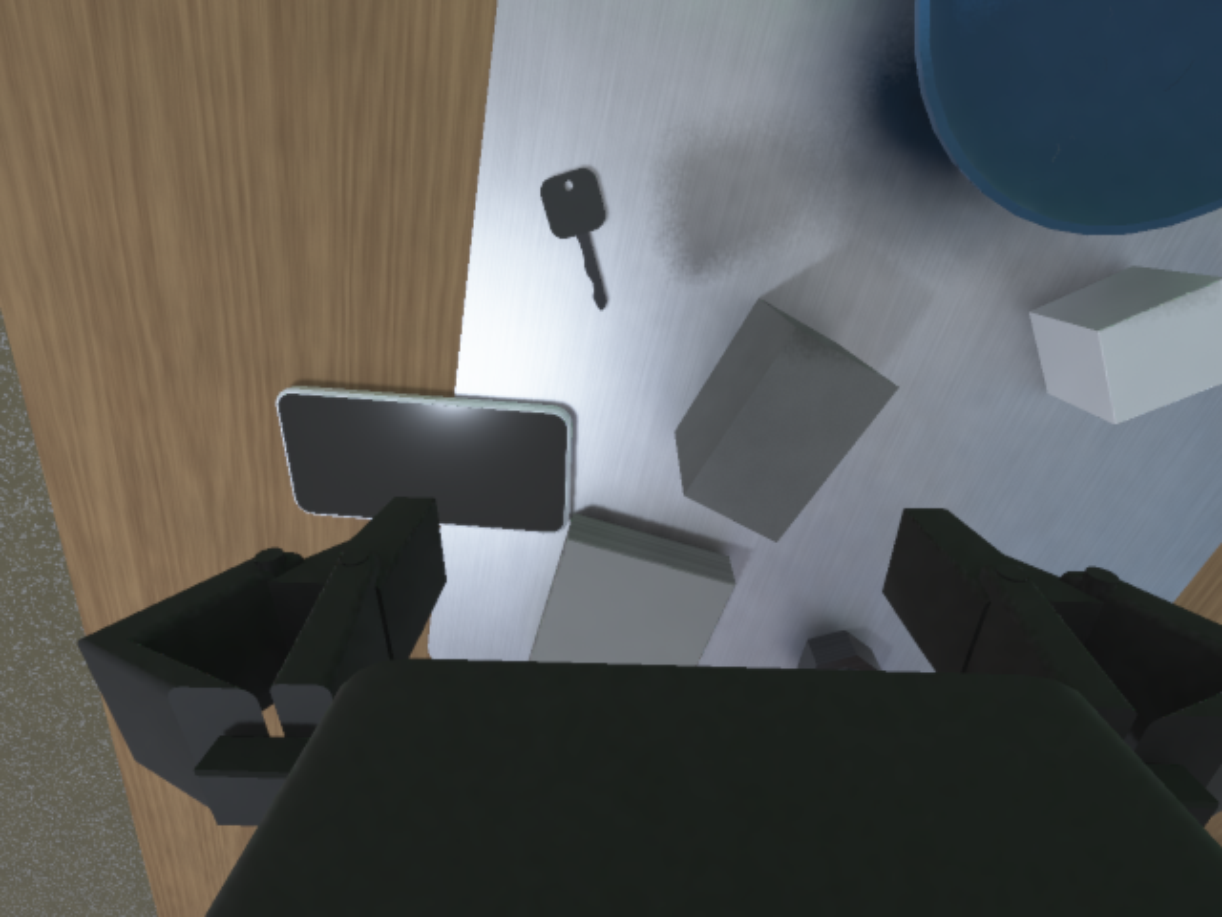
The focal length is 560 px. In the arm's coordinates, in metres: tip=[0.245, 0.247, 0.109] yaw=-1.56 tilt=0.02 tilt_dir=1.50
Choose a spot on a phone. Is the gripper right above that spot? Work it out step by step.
Phone: at (428, 455)
Where the gripper would land: (652, 366)
Gap right in the picture ≈ -0.112 m
Gap up in the picture ≈ -0.047 m
Picture right, in the arm's axes = (cos(yaw), sin(yaw)) = (cos(-1.56), sin(-1.56)) = (0.011, -1.000)
Picture up, in the arm's axes = (-sin(yaw), cos(yaw)) = (1.000, 0.011)
Move = gap right × picture right + gap up × picture up = -0.112 × (0.011, -1.000) + (-0.047) × (1.000, 0.011) = (-0.048, 0.111) m
Target = tip + move = (0.245, 0.247) + (-0.048, 0.111) = (0.197, 0.358) m
Length of the move = √((-0.048)² + 0.111²) = 0.121 m
Lined up (within 0.02 m)? 0.121 ≥ 0.02, so no
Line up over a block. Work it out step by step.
Block: at (774, 421)
Where the gripper would land: (652, 366)
Gap right in the picture ≈ 0.043 m
Gap up in the picture ≈ 0.000 m
Picture right, in the arm's axes = (cos(yaw), sin(yaw)) = (cos(-1.56), sin(-1.56)) = (0.011, -1.000)
Picture up, in the arm's axes = (-sin(yaw), cos(yaw)) = (1.000, 0.011)
Move = gap right × picture right + gap up × picture up = 0.043 × (0.011, -1.000) + 0.000 × (1.000, 0.011) = (0.000, -0.043) m
Target = tip + move = (0.245, 0.247) + (0.000, -0.043) = (0.245, 0.204) m
Length of the move = √(0.000² + (-0.043)²) = 0.043 m
Lined up already (within 0.02 m)? 0.043 ≥ 0.02, so no
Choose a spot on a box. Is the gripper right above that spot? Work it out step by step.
Box: at (631, 598)
Where the gripper would land: (652, 366)
Gap right in the picture ≈ -0.006 m
Gap up in the picture ≈ -0.117 m
Picture right, in the arm's axes = (cos(yaw), sin(yaw)) = (cos(-1.56), sin(-1.56)) = (0.011, -1.000)
Picture up, in the arm's axes = (-sin(yaw), cos(yaw)) = (1.000, 0.011)
Move = gap right × picture right + gap up × picture up = -0.006 × (0.011, -1.000) + (-0.117) × (1.000, 0.011) = (-0.117, 0.005) m
Target = tip + move = (0.245, 0.247) + (-0.117, 0.005) = (0.128, 0.252) m
Length of the move = √((-0.117)² + 0.005²) = 0.117 m
Lined up (within 0.02 m)? 0.117 ≥ 0.02, so no
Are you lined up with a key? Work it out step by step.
Key: at (577, 216)
Where the gripper would land: (652, 366)
Gap right in the picture ≈ -0.035 m
Gap up in the picture ≈ 0.065 m
Picture right, in the arm's axes = (cos(yaw), sin(yaw)) = (cos(-1.56), sin(-1.56)) = (0.011, -1.000)
Picture up, in the arm's axes = (-sin(yaw), cos(yaw)) = (1.000, 0.011)
Move = gap right × picture right + gap up × picture up = -0.035 × (0.011, -1.000) + 0.065 × (1.000, 0.011) = (0.065, 0.036) m
Target = tip + move = (0.245, 0.247) + (0.065, 0.036) = (0.310, 0.283) m
Length of the move = √(0.065² + 0.036²) = 0.074 m
Lined up (within 0.02 m)? 0.074 ≥ 0.02, so no
